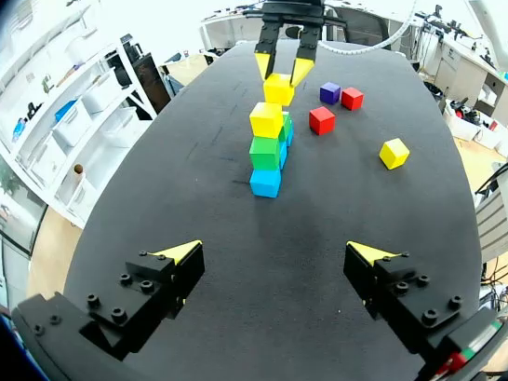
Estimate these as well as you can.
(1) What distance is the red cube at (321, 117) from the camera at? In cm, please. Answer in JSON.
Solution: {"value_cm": 29.0}
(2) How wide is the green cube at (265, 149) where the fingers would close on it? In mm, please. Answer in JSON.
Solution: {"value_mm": 33}
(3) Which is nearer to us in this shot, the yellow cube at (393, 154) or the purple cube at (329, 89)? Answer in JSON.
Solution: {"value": "yellow cube"}
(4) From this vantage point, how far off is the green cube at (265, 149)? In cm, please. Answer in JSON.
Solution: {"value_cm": 21.9}
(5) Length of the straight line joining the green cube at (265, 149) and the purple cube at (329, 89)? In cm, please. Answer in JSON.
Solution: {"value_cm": 20.9}
